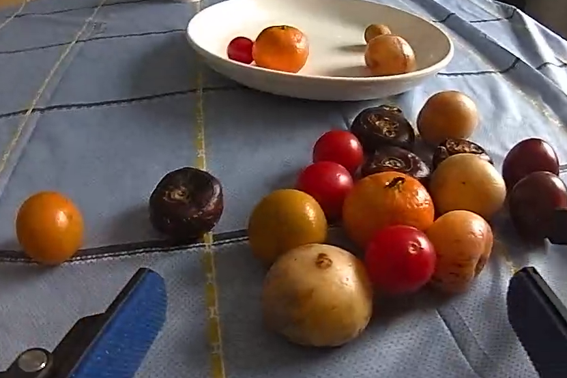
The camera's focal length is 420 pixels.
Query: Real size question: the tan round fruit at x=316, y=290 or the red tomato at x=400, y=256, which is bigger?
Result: The tan round fruit.
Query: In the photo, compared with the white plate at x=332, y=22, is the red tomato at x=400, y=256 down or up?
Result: Down.
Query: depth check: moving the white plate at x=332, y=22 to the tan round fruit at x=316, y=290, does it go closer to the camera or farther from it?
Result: Closer.
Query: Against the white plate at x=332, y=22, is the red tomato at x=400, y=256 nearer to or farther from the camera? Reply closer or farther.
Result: Closer.
